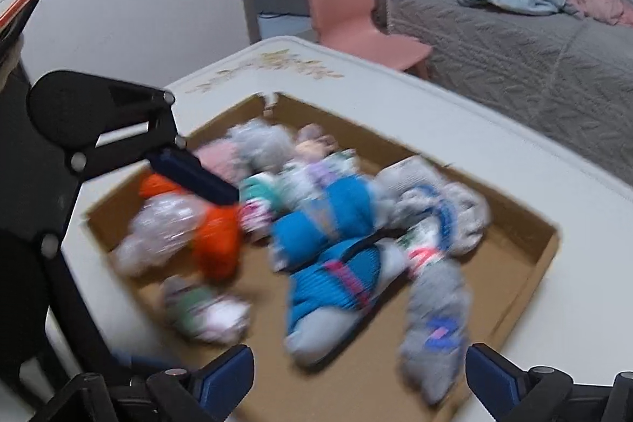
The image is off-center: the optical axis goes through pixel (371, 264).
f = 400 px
[request] Output the position of the grey sock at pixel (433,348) relative to the camera: x, y, z in inches, axes x right, y down, z forward.
[reply] (1.5, 2.1, 8.6)
